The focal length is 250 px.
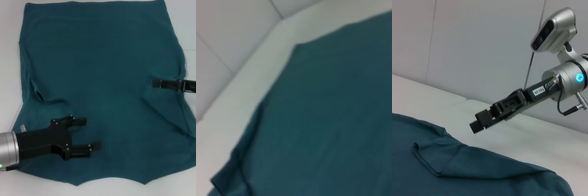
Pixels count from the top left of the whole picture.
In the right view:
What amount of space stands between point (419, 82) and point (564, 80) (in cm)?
67.3

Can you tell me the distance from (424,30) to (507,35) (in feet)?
1.065

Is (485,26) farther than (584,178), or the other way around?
(485,26)

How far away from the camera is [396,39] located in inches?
38.86

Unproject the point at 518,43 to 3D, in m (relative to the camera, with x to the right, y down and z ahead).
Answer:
(0.093, -0.180, 0.819)

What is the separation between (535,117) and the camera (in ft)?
2.754

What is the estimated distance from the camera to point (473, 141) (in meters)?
0.546

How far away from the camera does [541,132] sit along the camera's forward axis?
704 mm

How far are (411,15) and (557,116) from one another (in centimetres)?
65.0

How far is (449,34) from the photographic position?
90.1 centimetres

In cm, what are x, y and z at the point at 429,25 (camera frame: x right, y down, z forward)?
(-22.3, -26.9, 92.3)

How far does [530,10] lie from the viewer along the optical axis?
789mm

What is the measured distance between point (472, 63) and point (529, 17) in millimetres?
245

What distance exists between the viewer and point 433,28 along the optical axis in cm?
92.1

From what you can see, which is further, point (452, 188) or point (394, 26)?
point (394, 26)

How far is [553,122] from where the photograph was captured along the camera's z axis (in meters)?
0.821

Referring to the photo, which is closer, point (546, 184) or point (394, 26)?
point (546, 184)
